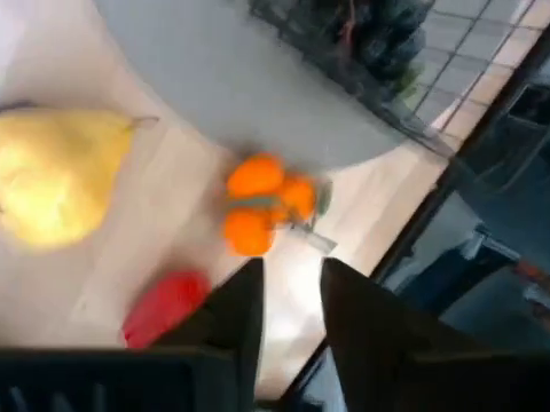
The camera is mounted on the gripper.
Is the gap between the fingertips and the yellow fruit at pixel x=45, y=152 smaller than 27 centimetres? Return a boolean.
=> True
